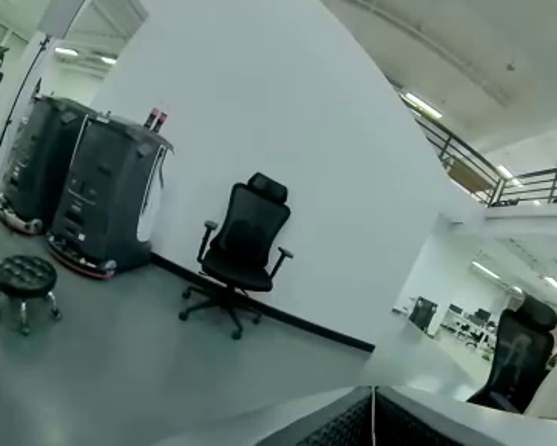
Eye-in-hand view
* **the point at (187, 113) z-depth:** 207 centimeters
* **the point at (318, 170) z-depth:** 204 centimeters
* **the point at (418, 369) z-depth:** 190 centimeters
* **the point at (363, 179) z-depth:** 200 centimeters
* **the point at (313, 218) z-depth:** 205 centimeters
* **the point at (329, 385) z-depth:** 129 centimeters
